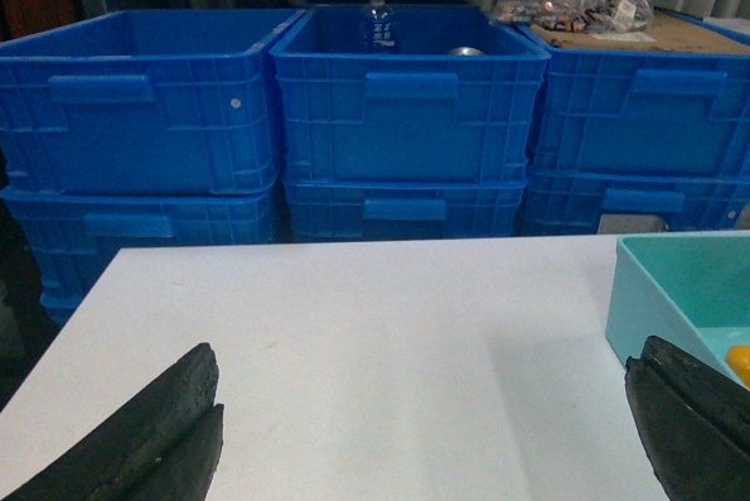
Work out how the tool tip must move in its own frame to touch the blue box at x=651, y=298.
right: 19.2 cm / down: 16.5 cm / forward: 22.8 cm
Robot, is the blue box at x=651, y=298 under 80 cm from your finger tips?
yep
